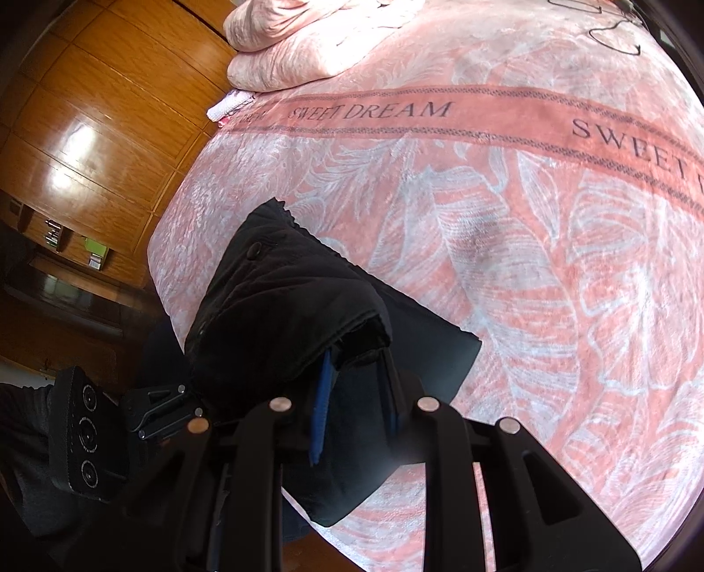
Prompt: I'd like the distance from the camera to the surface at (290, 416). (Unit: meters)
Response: 0.074 m, roughly.

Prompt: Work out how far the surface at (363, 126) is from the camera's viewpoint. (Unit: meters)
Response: Roughly 0.386 m.

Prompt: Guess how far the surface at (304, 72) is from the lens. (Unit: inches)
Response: Looks like 21.2 in.

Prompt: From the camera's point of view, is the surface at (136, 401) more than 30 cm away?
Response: no

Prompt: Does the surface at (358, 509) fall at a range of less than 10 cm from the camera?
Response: no

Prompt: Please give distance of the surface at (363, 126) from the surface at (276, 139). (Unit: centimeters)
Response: roughly 25.2 cm

